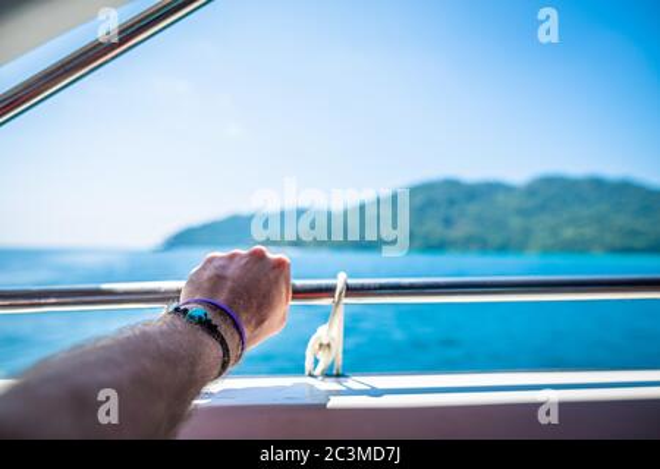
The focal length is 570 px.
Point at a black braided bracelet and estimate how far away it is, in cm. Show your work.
Location: (207, 330)
Edge pixels: (181, 307), (231, 362)
Apparent size = √((231 - 181)² + (362 - 307)²) = 74 px
Actual size ≈ 6.0 cm
Depth = focal length × actual size / apparent size = 570 × 6.0 / 74 = 46.2 cm
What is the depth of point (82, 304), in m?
0.697
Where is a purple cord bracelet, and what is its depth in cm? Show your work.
Location: (229, 314)
Edge pixels: (194, 298), (247, 342)
Apparent size = √((247 - 194)² + (342 - 298)²) = 69 px
Actual size ≈ 5.8 cm
Depth = focal length × actual size / apparent size = 570 × 5.8 / 69 = 47.9 cm
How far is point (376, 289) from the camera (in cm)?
71.4
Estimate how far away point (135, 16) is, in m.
0.629
